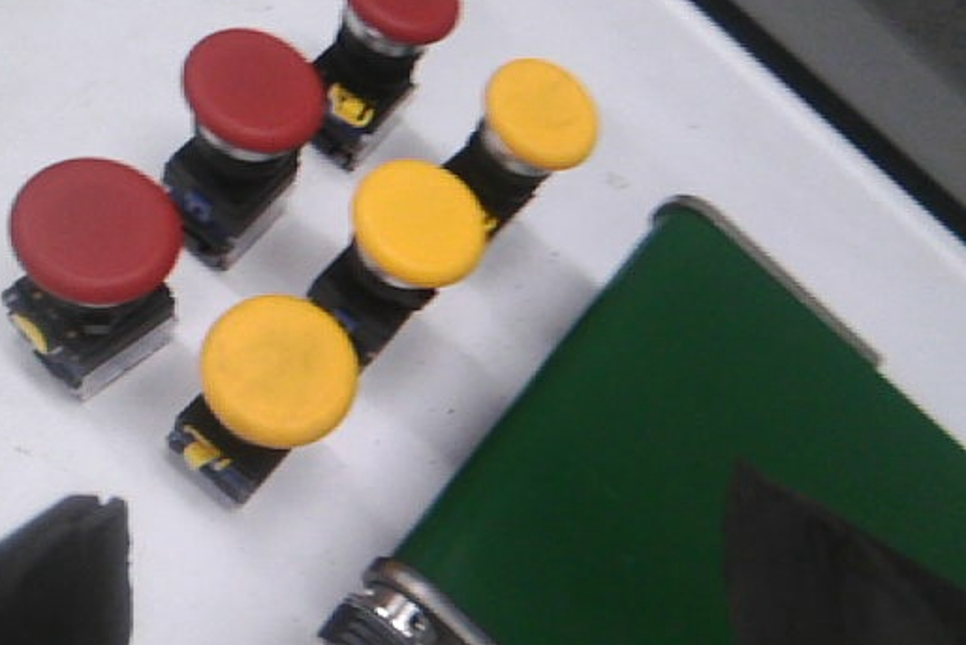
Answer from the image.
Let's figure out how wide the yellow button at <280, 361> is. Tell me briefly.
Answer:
Probably around 37 mm.
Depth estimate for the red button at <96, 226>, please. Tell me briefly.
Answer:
The camera is 219 mm from the red button at <96, 226>.
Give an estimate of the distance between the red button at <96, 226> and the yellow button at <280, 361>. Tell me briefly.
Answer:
Looks like 53 mm.
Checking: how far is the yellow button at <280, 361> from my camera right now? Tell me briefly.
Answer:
Depth: 222 mm.
